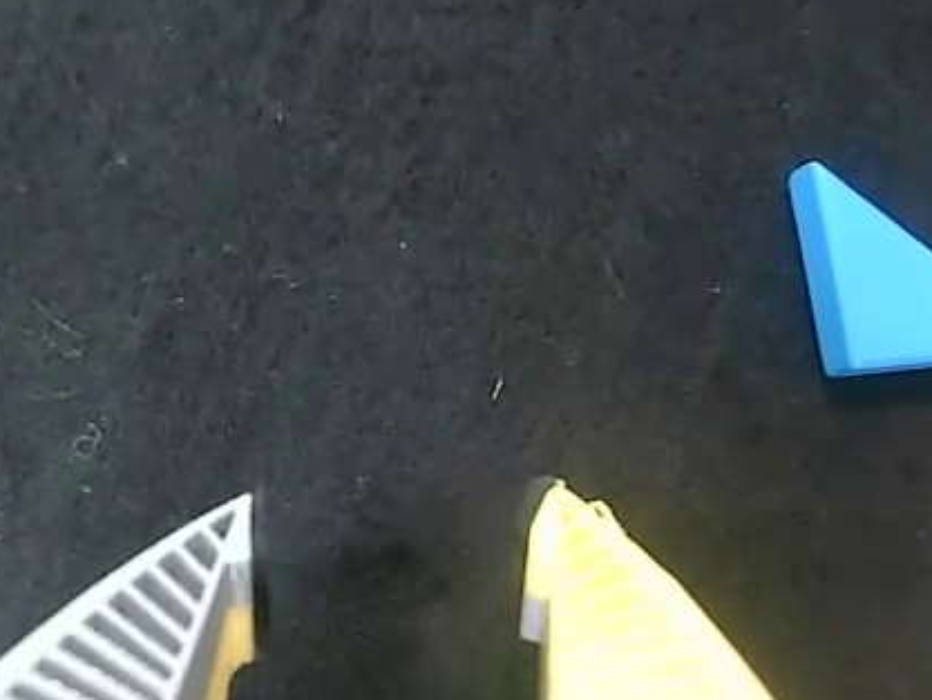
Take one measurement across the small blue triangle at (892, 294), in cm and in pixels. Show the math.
Real span: about 2.6 cm
Edges: (827, 378), (929, 248)
Span in the image = sqrt((929 - 827)^2 + (378 - 248)^2) = 165 px
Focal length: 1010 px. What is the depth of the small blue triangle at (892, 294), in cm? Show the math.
Depth = focal length * real span / span in the image = 1010 * 2.6 / 165 = 15.9 cm
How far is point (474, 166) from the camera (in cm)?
16.5
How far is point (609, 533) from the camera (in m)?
0.12
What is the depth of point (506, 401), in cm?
16.0
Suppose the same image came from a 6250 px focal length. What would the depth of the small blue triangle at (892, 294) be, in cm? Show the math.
Depth = focal length * real span / span in the image = 6250 * 2.6 / 165 = 98.5 cm
